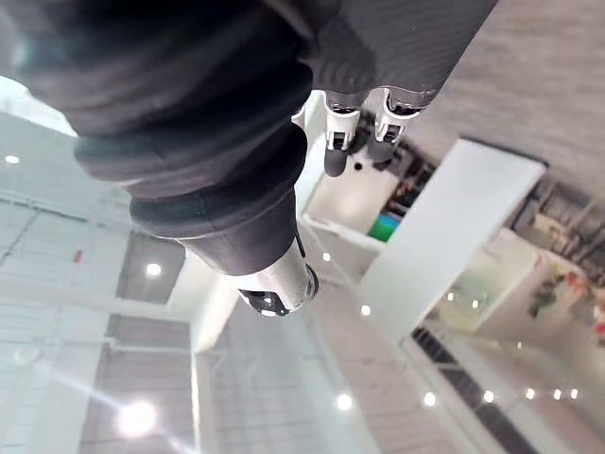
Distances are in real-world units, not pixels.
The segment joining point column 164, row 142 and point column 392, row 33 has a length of 64 millimeters.
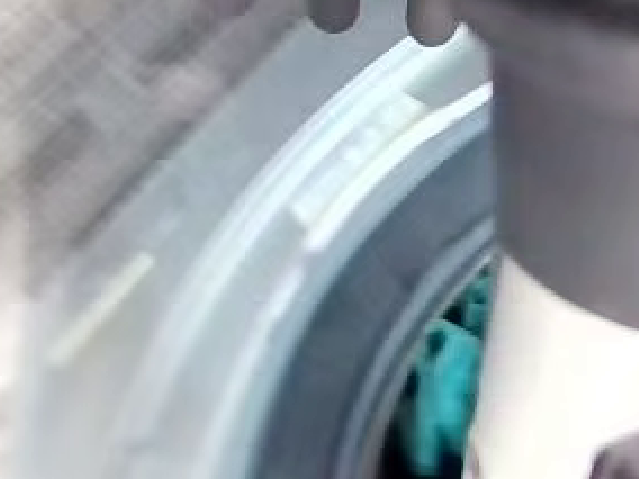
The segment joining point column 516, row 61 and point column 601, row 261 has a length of 44 millimeters.
